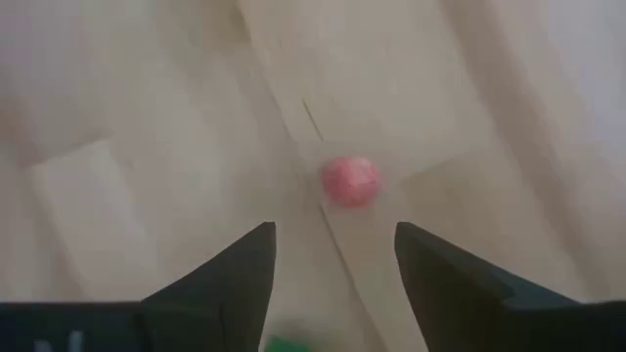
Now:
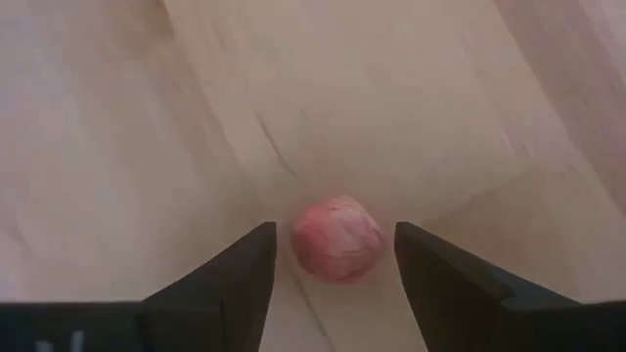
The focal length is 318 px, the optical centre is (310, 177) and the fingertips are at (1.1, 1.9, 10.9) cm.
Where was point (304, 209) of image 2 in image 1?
[328, 161]
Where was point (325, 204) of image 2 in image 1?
[344, 157]
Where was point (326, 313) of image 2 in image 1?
[339, 228]
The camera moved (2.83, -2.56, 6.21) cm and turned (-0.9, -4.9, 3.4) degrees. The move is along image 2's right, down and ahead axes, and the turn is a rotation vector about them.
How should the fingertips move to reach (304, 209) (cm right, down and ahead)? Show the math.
In image 1: (328, 161)
Lens distortion: small
Without the rotation = (328, 161) rotated by (0.9, 4.9, -3.4) degrees = (354, 154)
Parallax in y = 154 - 209 = -55 px
Pixels from centre = 154 - 177 = -23 px
Depth = (focal length · move down - pixels from centre · move ahead) / parallax = (318 · (-2.56) - (-23) · 6.21) / (-55) = (-814.08 - (-142.83)) / (-55) = -671.25 / (-55) = 12.2 cm
Right of the camera = (x - centre x) · depth / focal length = (304 - 310) · 12.2 / 318 = -0.2 cm
Down from the camera = (y - centre y) · depth / focal length = (209 - 177) · 12.2 / 318 = 1.2 cm
Offset = (right, down, depth) - fingertips = (-0.2, 1.2, 12.2) - (1.1, 1.9, 10.9) = (-1.3, -0.7, 1.3) cm
Between the fingers? maybe
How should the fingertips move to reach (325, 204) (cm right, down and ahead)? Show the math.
In image 1: (344, 157)
Lens distortion: small
Without the rotation = (344, 157) rotated by (0.9, 4.9, -3.4) degrees = (370, 149)
Parallax in y = 149 - 204 = -55 px
Pixels from centre = 149 - 177 = -28 px
Depth = (focal length · move down - pixels from centre · move ahead) / parallax = (318 · (-2.56) - (-28) · 6.21) / (-55) = (-814.08 - (-173.88)) / (-55) = -640.2 / (-55) = 11.6 cm
Right of the camera = (x - centre x) · depth / focal length = (325 - 310) · 11.6 / 318 = 0.5 cm
Down from the camera = (y - centre y) · depth / focal length = (204 - 177) · 11.6 / 318 = 1.0 cm
Offset = (right, down, depth) - fingertips = (0.5, 1.0, 11.6) - (1.1, 1.9, 10.9) = (-0.6, -0.9, 0.7) cm
Between the fingers? maybe
